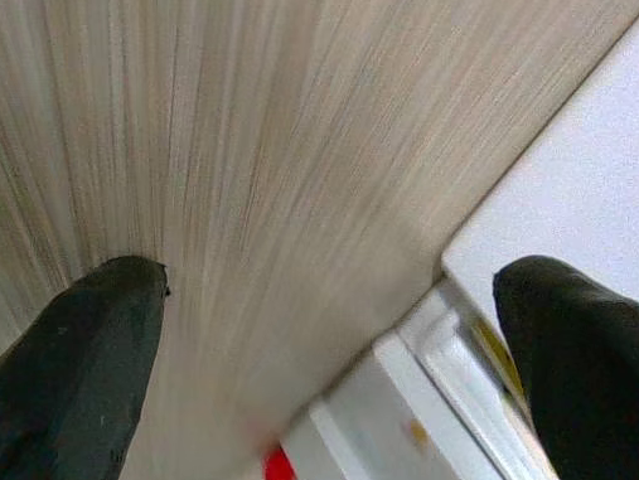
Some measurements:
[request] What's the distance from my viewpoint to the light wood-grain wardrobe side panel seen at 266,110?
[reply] 3 inches, roughly.
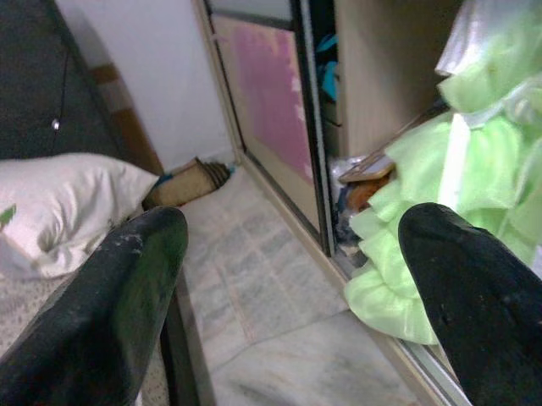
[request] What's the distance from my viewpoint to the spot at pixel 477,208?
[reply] 20 inches, roughly.
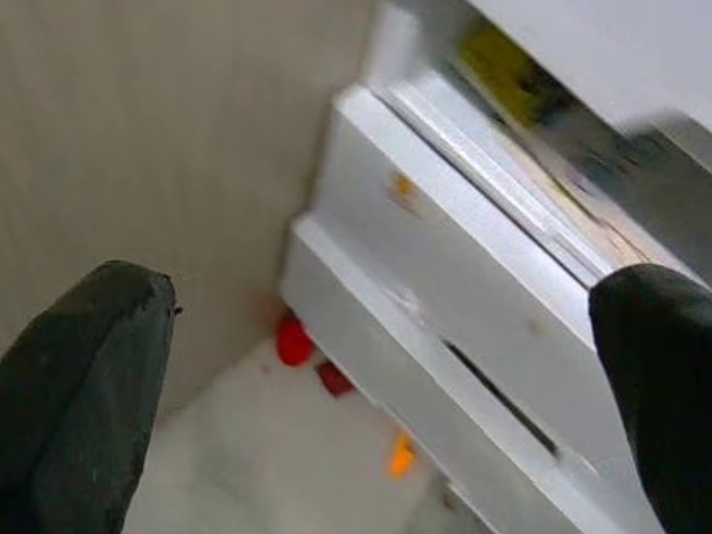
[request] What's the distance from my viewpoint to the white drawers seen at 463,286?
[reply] 17 inches, roughly.
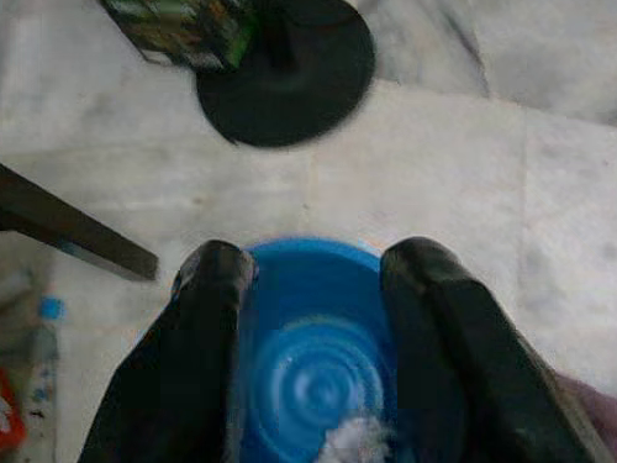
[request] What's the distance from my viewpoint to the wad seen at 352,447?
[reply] 22 inches, roughly.
